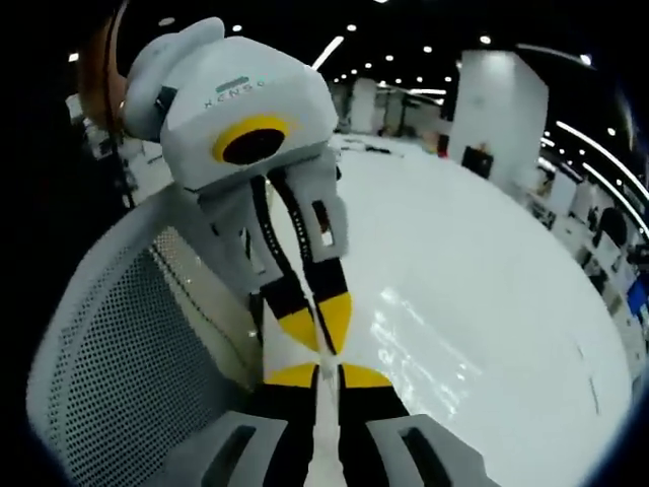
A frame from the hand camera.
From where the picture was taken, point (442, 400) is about 14.5 cm away.
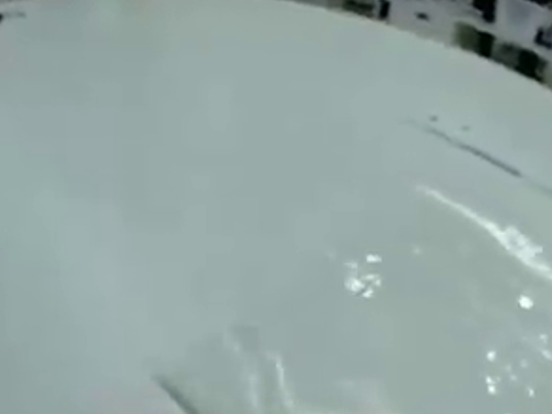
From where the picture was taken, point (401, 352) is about 15.5 cm away.
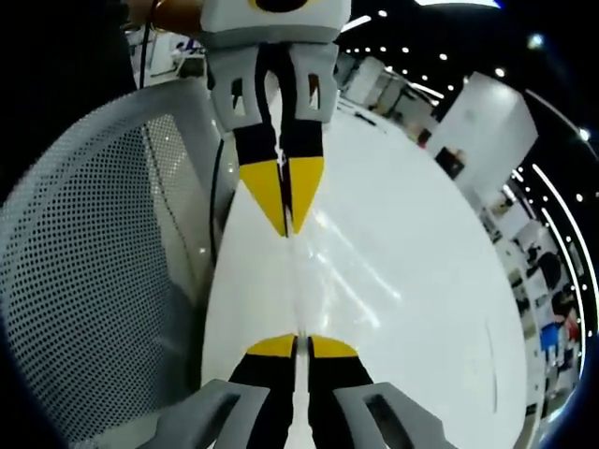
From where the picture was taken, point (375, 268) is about 26.3 cm away.
